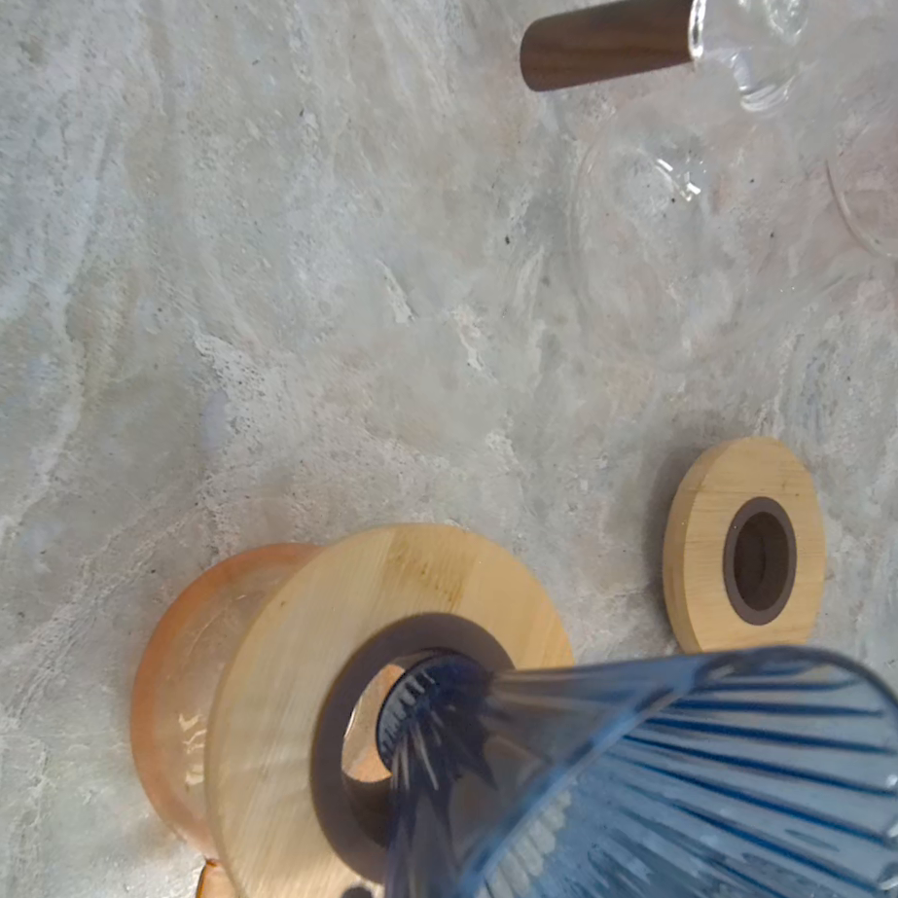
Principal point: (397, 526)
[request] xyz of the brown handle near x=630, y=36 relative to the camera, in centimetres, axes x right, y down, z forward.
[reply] (8.4, -16.3, 22.3)
